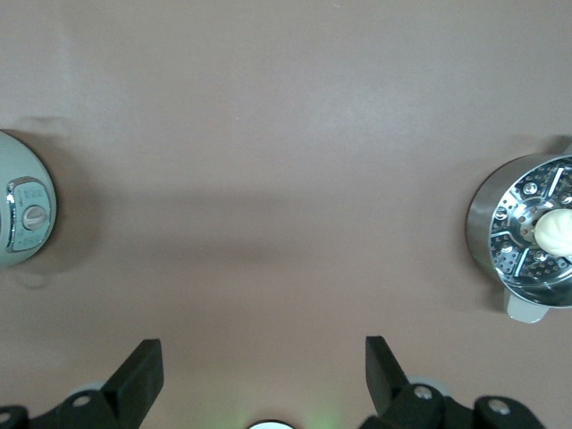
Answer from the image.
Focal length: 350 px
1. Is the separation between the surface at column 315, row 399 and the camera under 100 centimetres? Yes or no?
Yes
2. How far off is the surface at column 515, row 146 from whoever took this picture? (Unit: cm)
Roughly 56 centimetres
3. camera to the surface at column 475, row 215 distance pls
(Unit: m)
Roughly 0.57 metres
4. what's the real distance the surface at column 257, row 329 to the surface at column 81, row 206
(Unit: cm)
Roughly 40 centimetres
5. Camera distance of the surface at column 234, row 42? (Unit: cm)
Roughly 56 centimetres
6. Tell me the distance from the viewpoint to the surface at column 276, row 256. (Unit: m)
Roughly 0.62 metres
